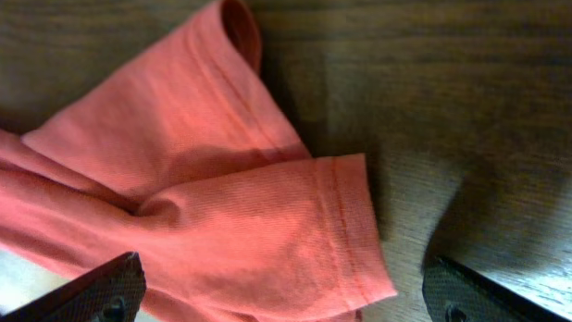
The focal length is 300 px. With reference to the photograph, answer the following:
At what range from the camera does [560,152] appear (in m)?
0.072

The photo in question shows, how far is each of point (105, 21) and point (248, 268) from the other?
120 millimetres

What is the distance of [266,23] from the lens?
9.4cm

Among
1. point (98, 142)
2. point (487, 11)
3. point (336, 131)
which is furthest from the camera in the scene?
point (98, 142)

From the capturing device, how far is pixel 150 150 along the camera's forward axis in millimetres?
125

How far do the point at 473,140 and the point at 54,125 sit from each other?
0.586ft

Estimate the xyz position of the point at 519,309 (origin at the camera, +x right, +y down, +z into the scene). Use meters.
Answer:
(0.048, 0.030, 0.061)

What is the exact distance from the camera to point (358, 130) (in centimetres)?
9.3

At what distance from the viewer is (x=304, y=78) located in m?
0.095

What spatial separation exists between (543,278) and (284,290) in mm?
78

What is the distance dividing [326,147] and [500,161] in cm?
4.9

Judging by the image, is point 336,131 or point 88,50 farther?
point 88,50

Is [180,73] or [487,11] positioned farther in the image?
[180,73]

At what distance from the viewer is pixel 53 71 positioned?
160 mm

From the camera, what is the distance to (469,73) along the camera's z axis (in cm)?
7.4

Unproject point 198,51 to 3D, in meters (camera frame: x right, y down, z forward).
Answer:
(-0.028, -0.035, 0.096)

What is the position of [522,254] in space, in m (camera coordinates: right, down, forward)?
(0.067, 0.027, 0.085)

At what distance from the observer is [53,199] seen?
15.9 cm

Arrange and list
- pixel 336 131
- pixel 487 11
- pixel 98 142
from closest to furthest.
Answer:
1. pixel 487 11
2. pixel 336 131
3. pixel 98 142

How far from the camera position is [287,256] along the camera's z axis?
0.103 metres

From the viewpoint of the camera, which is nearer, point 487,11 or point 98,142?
point 487,11

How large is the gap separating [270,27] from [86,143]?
10.4cm

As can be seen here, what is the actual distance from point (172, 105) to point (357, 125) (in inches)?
2.64
